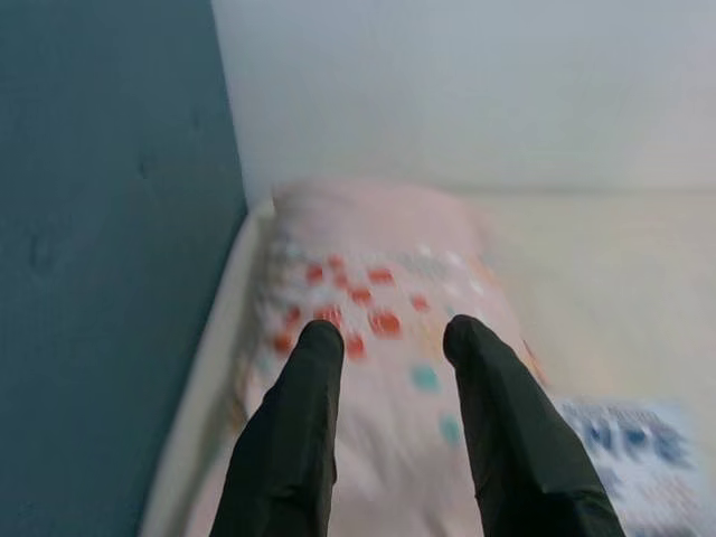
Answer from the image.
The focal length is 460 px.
Say how far the point at x=508, y=463 is from the point at x=684, y=496. [centimetres] Use a full sentence.
A string stretched from the point at x=508, y=463 to the point at x=684, y=496 would measure 54.8 cm.
Give an estimate of the distance between the point at x=341, y=43 and the point at x=537, y=443. [centimetres] Use a full sentence.
distance from the point at x=341, y=43 to the point at x=537, y=443 is roughly 92.7 cm
If you stretched a string from the point at x=535, y=90 straight to the point at x=329, y=223, how long would it be? [centimetres] Use a full sentence.
The distance of the point at x=535, y=90 from the point at x=329, y=223 is about 58.0 cm.
What distance is the point at x=450, y=307 from the camera at? [centimetres] Use a full sentence.
Looking through the camera, the point at x=450, y=307 is about 49.7 cm away.
distance camera the point at x=341, y=43
[centimetres] Use a full sentence.
The camera is separated from the point at x=341, y=43 by 87.1 cm.
What depth would a depth sensor at the camera report for the point at x=537, y=443? [centimetres] Use a full sentence.
The point at x=537, y=443 has a depth from the camera of 6.7 cm.
Give me the range from the camera to the point at x=508, y=463. [centimetres] Use a full sentence.
The point at x=508, y=463 has a depth from the camera of 6.9 cm.
Work out how far the point at x=329, y=223 is from the camera's viewpoint. [centimetres] Use a full sentence.
Looking through the camera, the point at x=329, y=223 is about 64.6 cm away.
